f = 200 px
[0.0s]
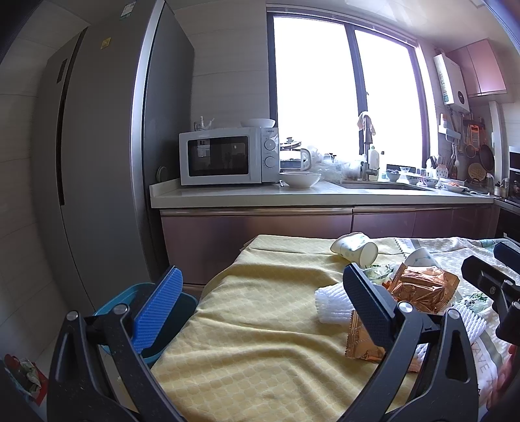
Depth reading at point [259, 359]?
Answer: That's 17 centimetres.
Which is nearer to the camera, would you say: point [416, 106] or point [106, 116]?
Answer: The nearer one is point [106, 116].
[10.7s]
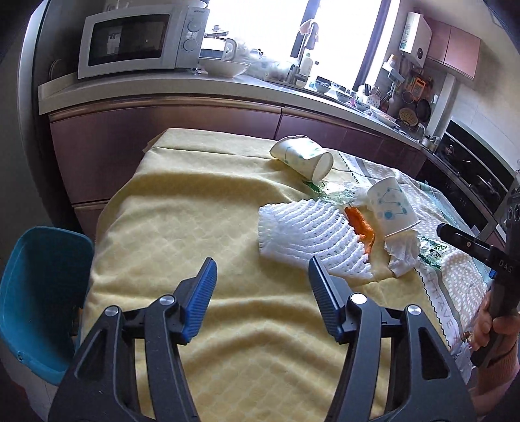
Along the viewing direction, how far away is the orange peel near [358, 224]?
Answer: 23 centimetres, roughly.
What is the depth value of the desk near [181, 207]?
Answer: Approximately 19 centimetres.
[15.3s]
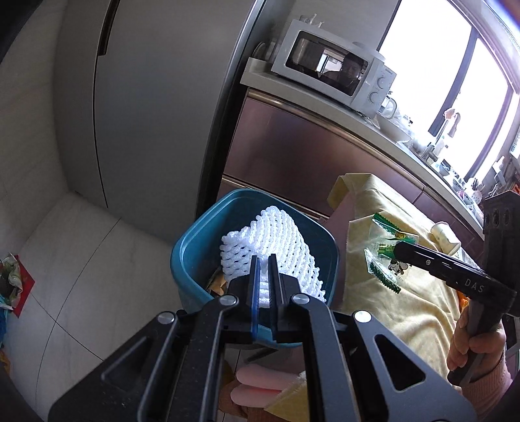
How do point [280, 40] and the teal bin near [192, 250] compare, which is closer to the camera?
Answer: The teal bin near [192, 250] is in front.
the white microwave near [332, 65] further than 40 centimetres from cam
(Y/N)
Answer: Y.
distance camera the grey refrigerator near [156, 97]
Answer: 45 centimetres.
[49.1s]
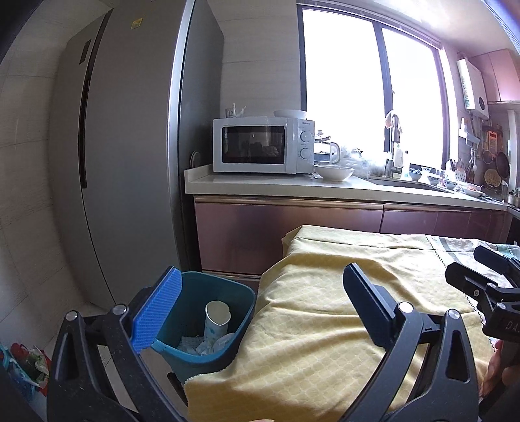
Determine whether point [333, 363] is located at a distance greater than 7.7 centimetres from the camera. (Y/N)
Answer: Y.
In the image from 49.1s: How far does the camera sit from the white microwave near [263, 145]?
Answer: Maybe 83 centimetres.
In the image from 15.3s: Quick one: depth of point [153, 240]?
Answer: I'd say 89 centimetres.
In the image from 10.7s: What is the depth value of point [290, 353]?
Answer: It's 11 centimetres away.
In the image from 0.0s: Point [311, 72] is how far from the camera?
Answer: The depth is 116 centimetres.
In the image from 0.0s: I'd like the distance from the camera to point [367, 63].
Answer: I'd estimate 113 centimetres.
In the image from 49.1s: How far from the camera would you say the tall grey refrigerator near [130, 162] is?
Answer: Depth: 58 centimetres.
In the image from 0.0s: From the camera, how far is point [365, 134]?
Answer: It's 91 centimetres away.
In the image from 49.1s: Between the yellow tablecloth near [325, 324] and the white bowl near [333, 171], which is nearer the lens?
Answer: The yellow tablecloth is nearer.
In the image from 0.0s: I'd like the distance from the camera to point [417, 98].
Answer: Point [417, 98] sits about 119 centimetres away.
